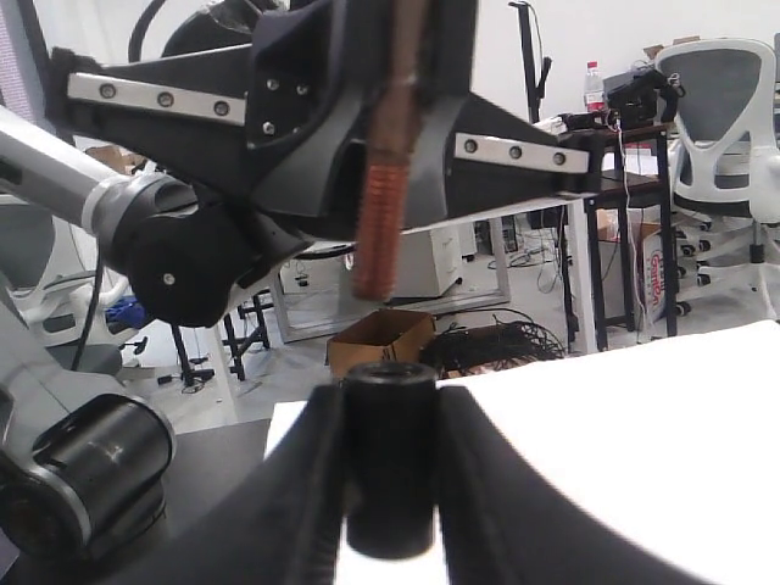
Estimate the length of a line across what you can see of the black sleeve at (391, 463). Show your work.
True span ≈ 3.4 cm
Edge pixels: (388, 362), (395, 559)
Span in the image = √((395 − 388)² + (559 − 362)²) = 197 px
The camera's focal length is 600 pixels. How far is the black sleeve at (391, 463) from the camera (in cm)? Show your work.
Depth = focal length × true span / span in the image = 600 × 3.4 / 197 = 10.4 cm
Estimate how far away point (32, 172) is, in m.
0.323
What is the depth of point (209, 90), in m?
0.176
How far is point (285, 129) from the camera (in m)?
0.169
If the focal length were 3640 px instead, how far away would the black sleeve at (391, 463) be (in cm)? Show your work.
Depth = focal length × true span / span in the image = 3640 × 3.4 / 197 = 62.8 cm
